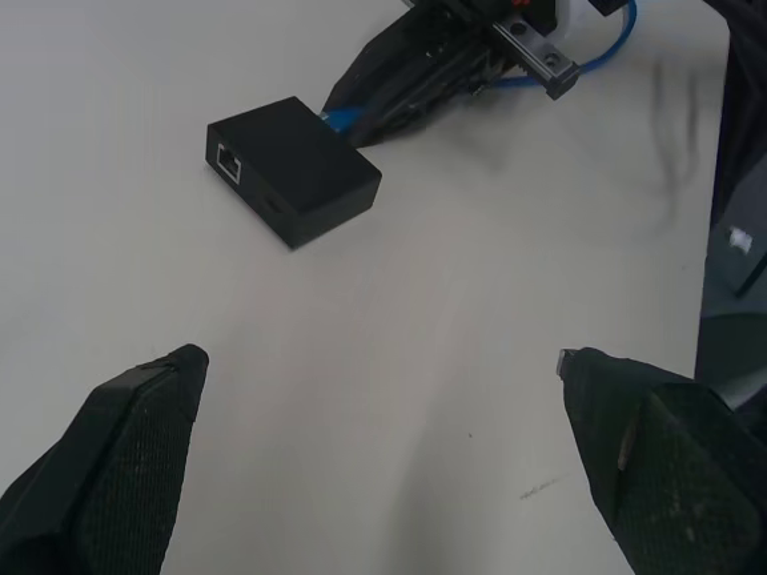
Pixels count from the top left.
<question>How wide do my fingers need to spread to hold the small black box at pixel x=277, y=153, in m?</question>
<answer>0.058 meters</answer>
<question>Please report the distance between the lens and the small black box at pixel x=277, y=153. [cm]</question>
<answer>19.5 centimeters</answer>
